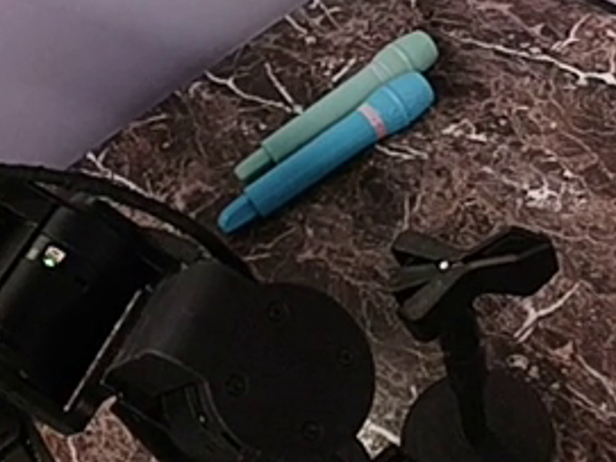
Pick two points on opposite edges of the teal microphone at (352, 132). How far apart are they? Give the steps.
Real size: about 23.3 cm
Edge pixels: (218, 219), (428, 84)
Size in the image = sqrt((428 - 218)^2 + (219 - 84)^2) = 250 px
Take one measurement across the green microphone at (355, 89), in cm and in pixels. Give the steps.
Real size: about 22.6 cm
Edge pixels: (241, 162), (433, 40)
Size in the image = sqrt((433 - 241)^2 + (162 - 40)^2) = 227 px
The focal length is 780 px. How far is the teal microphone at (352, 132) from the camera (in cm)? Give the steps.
Depth = focal length * real size / size in the image = 780 * 23.3 / 250 = 72.7 cm
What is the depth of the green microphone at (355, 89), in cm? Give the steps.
Depth = focal length * real size / size in the image = 780 * 22.6 / 227 = 77.7 cm
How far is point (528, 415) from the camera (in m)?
0.519
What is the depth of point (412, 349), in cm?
59.1
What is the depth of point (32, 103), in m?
0.823
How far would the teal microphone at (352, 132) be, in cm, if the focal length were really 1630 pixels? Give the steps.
Depth = focal length * real size / size in the image = 1630 * 23.3 / 250 = 151.9 cm
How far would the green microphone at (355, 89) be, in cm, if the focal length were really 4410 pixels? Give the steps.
Depth = focal length * real size / size in the image = 4410 * 22.6 / 227 = 439.1 cm
